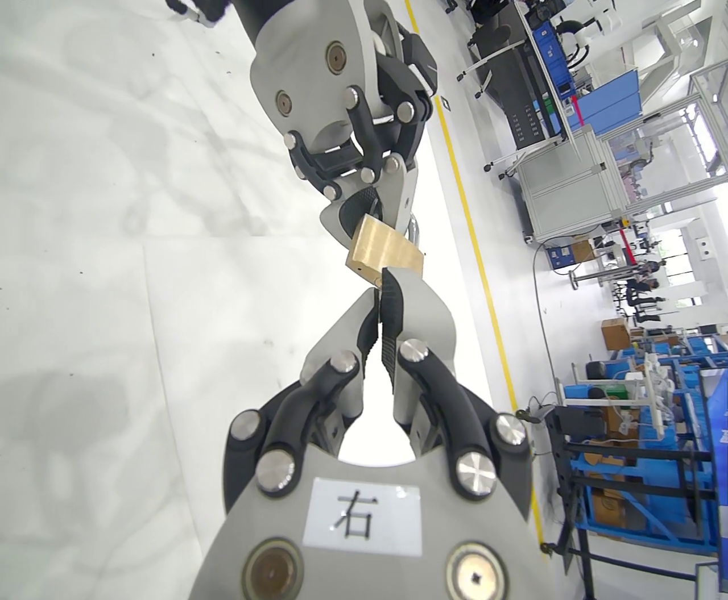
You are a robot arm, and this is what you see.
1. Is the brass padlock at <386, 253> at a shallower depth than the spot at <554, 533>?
yep
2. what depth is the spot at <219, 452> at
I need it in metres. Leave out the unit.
0.188
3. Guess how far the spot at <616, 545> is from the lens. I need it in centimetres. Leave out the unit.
186.1
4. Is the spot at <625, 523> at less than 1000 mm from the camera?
nope
